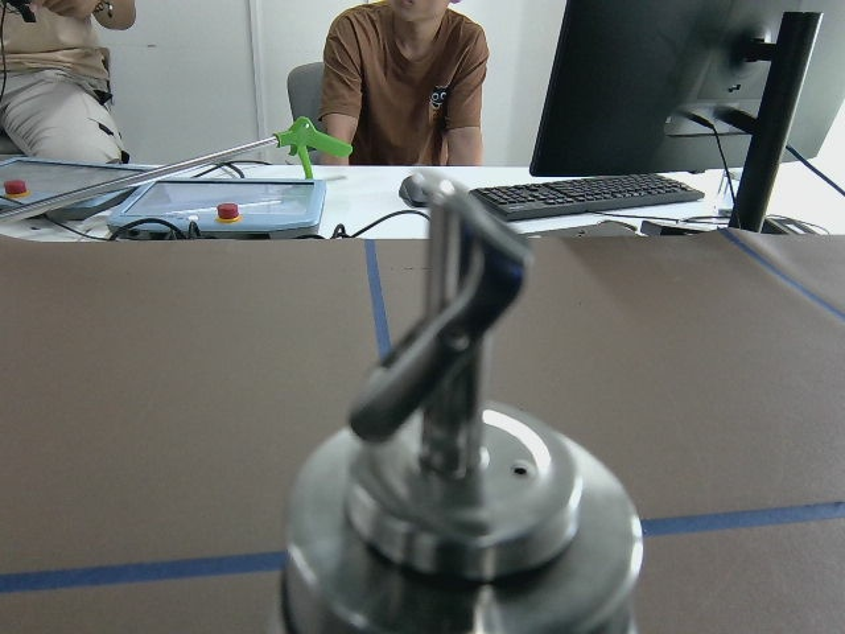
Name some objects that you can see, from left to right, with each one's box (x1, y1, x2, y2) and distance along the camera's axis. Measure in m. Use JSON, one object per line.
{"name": "gray office chair", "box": [0, 131, 22, 160], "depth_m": 1.418}
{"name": "green reacher grabber", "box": [0, 118, 353, 223], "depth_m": 1.098}
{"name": "gray office chair", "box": [288, 62, 323, 129], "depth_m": 1.760}
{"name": "black computer mouse", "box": [399, 174, 428, 207], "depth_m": 1.087}
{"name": "black keyboard", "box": [471, 174, 704, 222], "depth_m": 1.117}
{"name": "black computer monitor", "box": [531, 0, 845, 230], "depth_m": 0.724}

